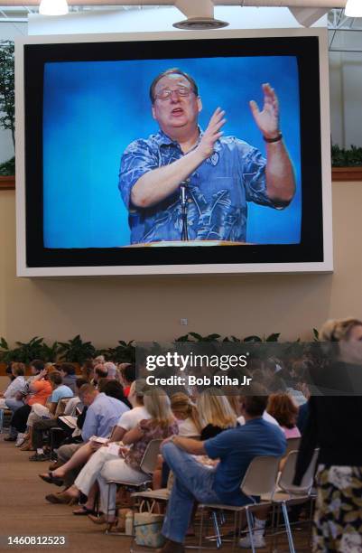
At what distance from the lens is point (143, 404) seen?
1273cm

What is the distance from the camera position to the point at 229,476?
10466mm

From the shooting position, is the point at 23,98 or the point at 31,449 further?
the point at 23,98

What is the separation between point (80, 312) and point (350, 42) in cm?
814

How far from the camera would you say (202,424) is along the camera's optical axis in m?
11.2

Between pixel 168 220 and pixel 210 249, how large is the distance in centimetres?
80

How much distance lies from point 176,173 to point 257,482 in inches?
696

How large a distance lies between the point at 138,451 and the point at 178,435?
1665mm

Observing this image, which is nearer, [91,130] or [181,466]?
[181,466]

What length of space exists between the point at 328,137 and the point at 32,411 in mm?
7624

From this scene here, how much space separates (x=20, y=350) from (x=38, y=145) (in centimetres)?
397

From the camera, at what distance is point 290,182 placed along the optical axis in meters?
27.4

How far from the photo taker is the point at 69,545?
11888 millimetres

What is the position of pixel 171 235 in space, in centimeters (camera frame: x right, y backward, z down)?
(-15, -2765, -63)

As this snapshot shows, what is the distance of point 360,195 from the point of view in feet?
98.1

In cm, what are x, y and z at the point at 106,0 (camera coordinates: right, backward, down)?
(-112, -2683, -412)

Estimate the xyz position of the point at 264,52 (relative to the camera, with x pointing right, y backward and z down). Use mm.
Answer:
(1260, -27283, -3390)

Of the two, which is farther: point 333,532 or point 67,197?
point 67,197

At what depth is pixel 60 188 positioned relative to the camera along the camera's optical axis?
27.9 m

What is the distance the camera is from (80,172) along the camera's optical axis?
27971mm

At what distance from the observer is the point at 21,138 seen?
2789cm

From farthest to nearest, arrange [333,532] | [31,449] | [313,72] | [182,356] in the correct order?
1. [313,72]
2. [31,449]
3. [182,356]
4. [333,532]

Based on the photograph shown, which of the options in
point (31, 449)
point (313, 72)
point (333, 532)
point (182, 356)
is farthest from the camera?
point (313, 72)
